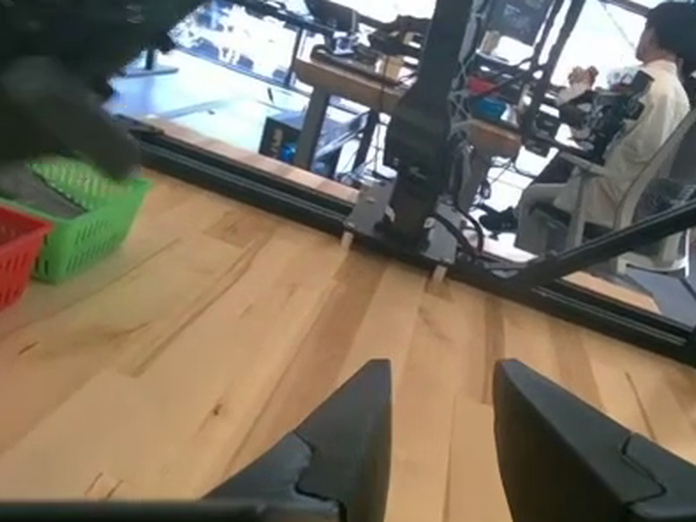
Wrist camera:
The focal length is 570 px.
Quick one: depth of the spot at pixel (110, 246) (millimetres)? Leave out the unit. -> 469
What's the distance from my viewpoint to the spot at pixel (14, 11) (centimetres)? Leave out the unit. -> 27.6
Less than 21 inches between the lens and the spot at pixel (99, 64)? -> yes
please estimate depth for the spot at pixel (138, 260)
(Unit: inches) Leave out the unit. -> 19.0
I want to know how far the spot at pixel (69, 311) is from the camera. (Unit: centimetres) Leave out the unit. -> 39.8
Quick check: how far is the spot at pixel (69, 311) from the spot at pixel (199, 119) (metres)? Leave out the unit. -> 3.285
